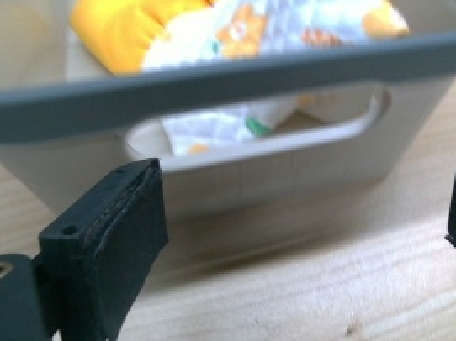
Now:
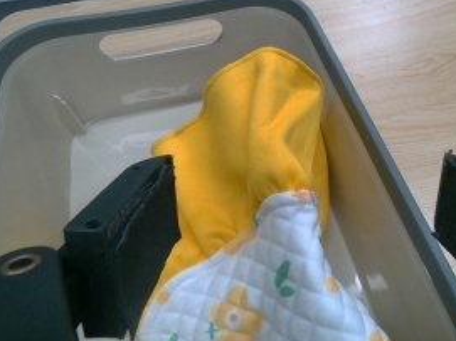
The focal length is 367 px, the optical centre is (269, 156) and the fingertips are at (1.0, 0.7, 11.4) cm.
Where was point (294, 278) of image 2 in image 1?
out of view
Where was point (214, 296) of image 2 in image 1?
[219, 25]
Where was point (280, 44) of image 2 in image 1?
out of view
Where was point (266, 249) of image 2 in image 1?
out of view
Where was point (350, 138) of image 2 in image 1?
out of view
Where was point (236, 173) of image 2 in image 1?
out of view
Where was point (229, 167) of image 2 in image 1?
out of view
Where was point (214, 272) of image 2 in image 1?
[219, 12]
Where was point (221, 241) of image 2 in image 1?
out of view
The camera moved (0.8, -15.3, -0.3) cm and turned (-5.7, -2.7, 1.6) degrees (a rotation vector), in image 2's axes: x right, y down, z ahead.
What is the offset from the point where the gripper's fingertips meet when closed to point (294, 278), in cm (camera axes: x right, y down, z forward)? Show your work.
Match in image 1: out of view, so can't triangulate
Estimated depth ≈ 14.9 cm
Right of the camera = (x − centre x) × depth / focal length = (294 − 269) × 14.9 / 367 = 1.0 cm
Down from the camera = (y − centre y) × depth / focal length = (278 − 156) × 14.9 / 367 = 5.0 cm
From the fingertips = (right, down, depth) − fingertips = (1.0, 5.0, 14.9) − (1.0, 0.7, 11.4) = (0.0, 4.3, 3.5) cm
Is that point where the fingertips would close? no
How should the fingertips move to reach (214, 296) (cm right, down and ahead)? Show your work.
Match in image 1: (219, 25)
Lens distortion: small
With the camera's turn undone = (219, 25) rotated by (5.7, 2.7, -1.6) degrees = (231, -16)
Disparity in y = -16 − 296 = -312 px
Pixels from centre = -16 − 156 = -172 px
Depth = (focal length × move down − pixels from centre × move ahead) / disparity = (367 × (-15.3) − (-172) × (-0.3)) / (-312) = (-5615.1 − 51.6) / (-312) = -5666.7 / (-312) = 18.2 cm
Right of the camera = (x − centre x) × depth / focal length = (214 − 269) × 18.2 / 367 = -2.7 cm
Down from the camera = (y − centre y) × depth / focal length = (296 − 156) × 18.2 / 367 = 6.9 cm
From the fingertips = (right, down, depth) − fingertips = (-2.7, 6.9, 18.2) − (1.0, 0.7, 11.4) = (-3.7, 6.2, 6.8) cm
Is that point where the fingertips would close? no
